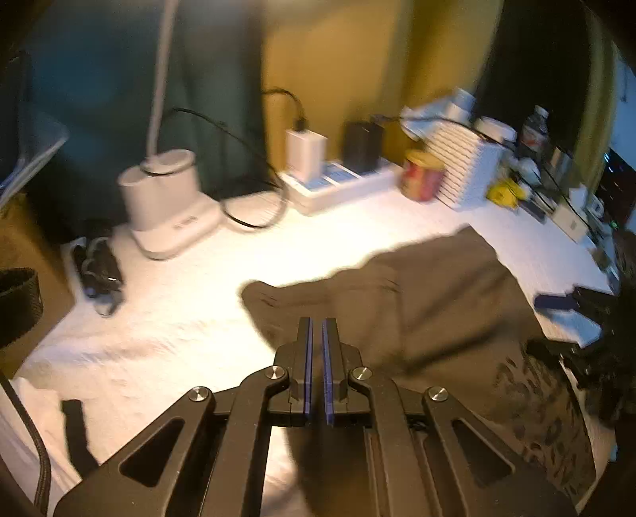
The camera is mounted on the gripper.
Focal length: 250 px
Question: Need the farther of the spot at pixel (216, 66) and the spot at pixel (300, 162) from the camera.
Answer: The spot at pixel (300, 162)

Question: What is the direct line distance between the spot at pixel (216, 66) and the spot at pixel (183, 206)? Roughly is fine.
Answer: About 162 millimeters

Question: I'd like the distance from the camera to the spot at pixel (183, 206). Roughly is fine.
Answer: About 242 millimeters

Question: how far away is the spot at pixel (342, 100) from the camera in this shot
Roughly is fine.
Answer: About 255 millimeters

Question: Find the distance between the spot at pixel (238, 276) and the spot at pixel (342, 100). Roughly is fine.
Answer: About 242 millimeters

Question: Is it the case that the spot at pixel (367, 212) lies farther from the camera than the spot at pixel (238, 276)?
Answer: Yes

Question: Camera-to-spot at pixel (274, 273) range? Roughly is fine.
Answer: About 214 millimeters

